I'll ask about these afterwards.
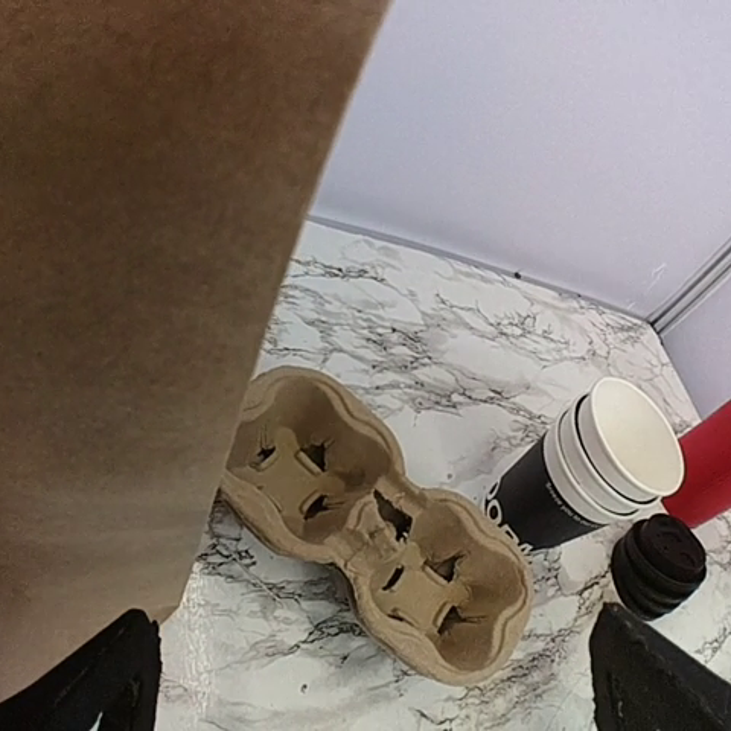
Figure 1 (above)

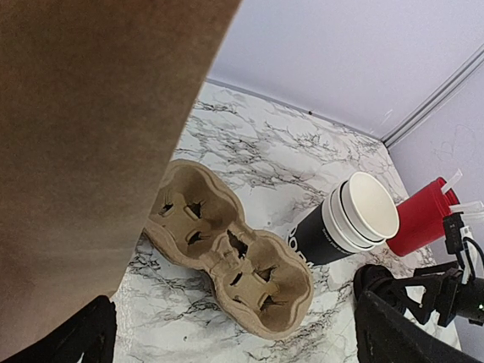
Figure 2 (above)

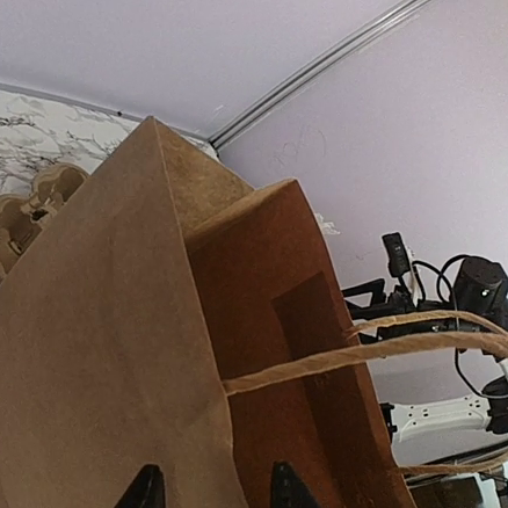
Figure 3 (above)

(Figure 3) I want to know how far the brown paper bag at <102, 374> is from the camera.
0.14 m.
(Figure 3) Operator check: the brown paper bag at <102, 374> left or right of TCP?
Left.
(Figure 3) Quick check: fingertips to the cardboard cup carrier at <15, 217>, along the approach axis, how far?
0.33 m.
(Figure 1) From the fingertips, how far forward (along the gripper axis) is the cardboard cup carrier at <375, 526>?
0.15 m.
